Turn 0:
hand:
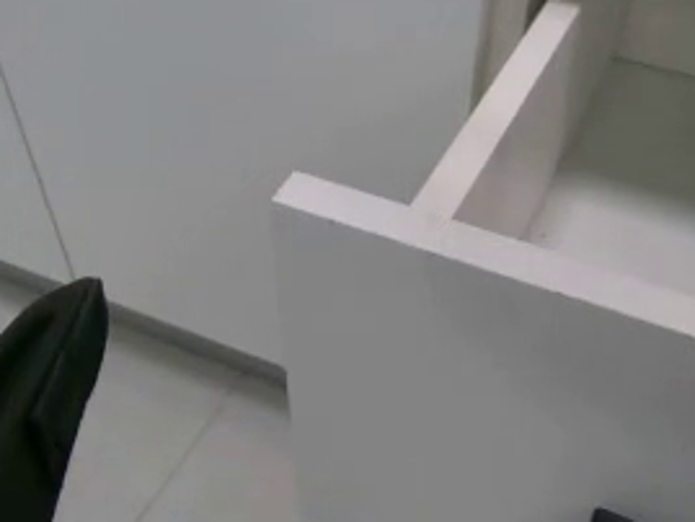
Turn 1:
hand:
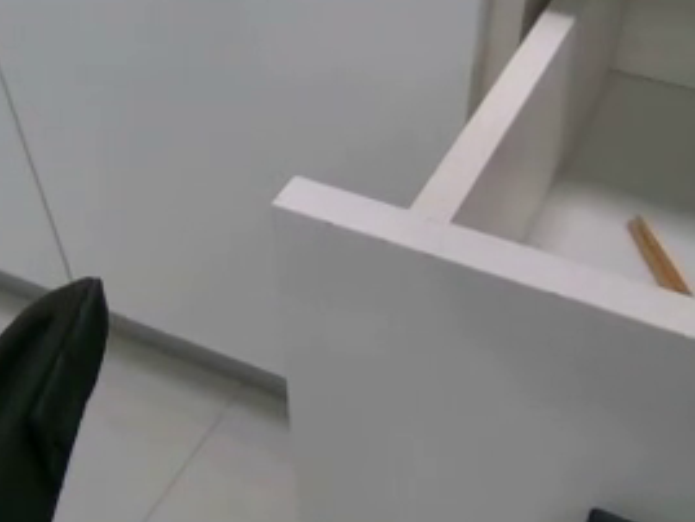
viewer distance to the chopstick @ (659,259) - 51.0 centimeters
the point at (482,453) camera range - 32.6 centimeters
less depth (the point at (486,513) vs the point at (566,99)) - the point at (486,513)
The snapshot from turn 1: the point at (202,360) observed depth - 86.2 centimeters
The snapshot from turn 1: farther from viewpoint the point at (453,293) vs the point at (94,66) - the point at (94,66)
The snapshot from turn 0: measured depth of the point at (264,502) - 74.4 centimeters
